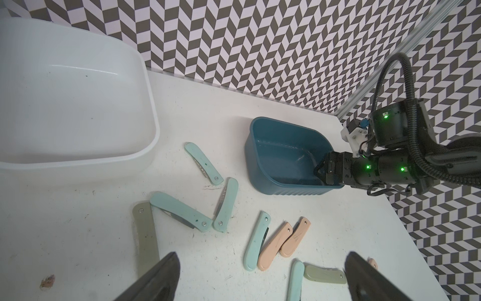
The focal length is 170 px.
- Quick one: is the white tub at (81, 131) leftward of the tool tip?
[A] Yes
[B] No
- A
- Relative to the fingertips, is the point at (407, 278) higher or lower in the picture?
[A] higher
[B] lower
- B
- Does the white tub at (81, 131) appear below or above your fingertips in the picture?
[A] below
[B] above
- B
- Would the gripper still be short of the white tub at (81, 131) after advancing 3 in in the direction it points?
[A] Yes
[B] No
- A
